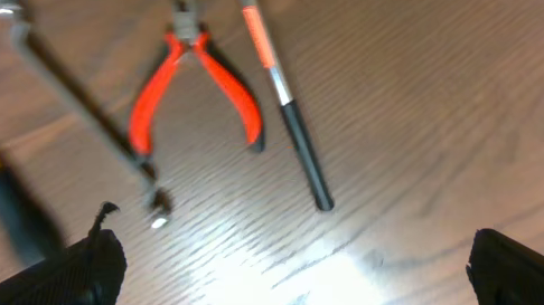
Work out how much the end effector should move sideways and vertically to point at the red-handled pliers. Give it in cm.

left: 6.3 cm; up: 2.9 cm

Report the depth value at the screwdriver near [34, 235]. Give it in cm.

around 21.8 cm

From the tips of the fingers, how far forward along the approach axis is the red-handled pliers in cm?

around 14.5 cm

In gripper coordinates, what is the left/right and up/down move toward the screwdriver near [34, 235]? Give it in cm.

left: 15.7 cm; down: 7.9 cm

